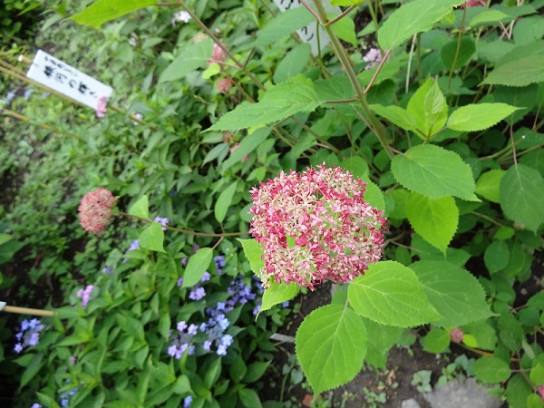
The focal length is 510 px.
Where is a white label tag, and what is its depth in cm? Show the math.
Pixel: (67, 80)
Edge pixels: (32, 63), (107, 99)
Span in pixels = √((107 − 32)² + (99 − 63)²) = 83 px
True span ≈ 14.6 cm
Distance from the camera = focal length × true span ÷ span in pixels = 510 × 14.6 ÷ 83 = 89.7 cm
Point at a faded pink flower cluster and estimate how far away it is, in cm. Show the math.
Pixel: (315, 227)
Edge pixels: (253, 219), (382, 236)
Span in pixels = √((382 − 253)² + (236 − 219)²) = 130 px
True span ≈ 10.7 cm
Distance from the camera = focal length × true span ÷ span in pixels = 510 × 10.7 ÷ 130 = 42.0 cm
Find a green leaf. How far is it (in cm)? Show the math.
Pixel: (272, 106)
Edge pixels: (208, 130), (313, 90)
Span in pixels = √((313 − 208)² + (130 − 90)²) = 112 px
True span ≈ 9.6 cm
Distance from the camera = focal length × true span ÷ span in pixels = 510 × 9.6 ÷ 112 = 43.7 cm
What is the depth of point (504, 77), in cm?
58.0
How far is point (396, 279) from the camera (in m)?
0.418
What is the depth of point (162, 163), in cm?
97.4
